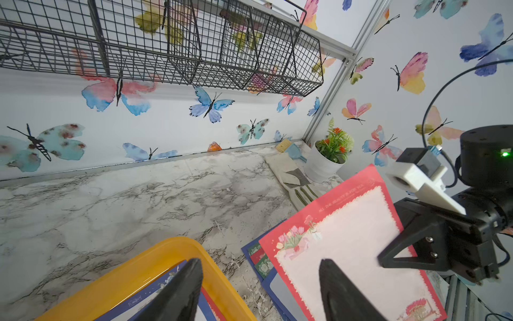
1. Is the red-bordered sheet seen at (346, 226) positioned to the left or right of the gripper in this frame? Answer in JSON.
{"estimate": "right"}
